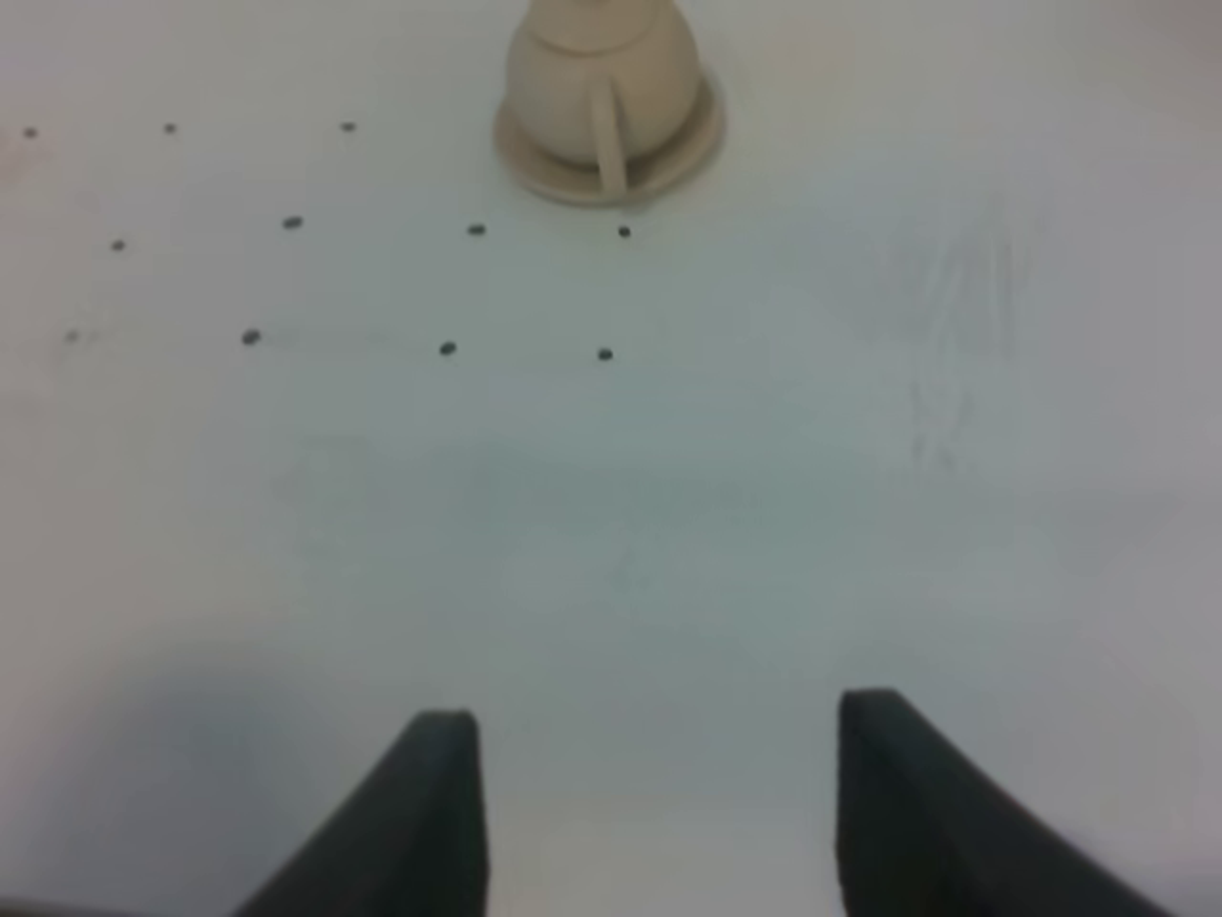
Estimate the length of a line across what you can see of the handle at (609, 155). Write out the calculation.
Actual span ≈ 5.3 cm
Opposite edges: (600, 79), (615, 198)
Span in the image = √((615 - 600)² + (198 - 79)²) = 120 px
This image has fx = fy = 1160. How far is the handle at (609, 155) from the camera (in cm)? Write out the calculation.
Distance = focal length · actual span / span in the image = 1160 · 5.3 / 120 = 51.2 cm
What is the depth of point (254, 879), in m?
0.364
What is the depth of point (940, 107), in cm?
55.7
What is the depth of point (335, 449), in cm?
46.7
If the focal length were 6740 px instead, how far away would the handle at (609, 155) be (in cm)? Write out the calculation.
Distance = focal length · actual span / span in the image = 6740 · 5.3 / 120 = 297.7 cm
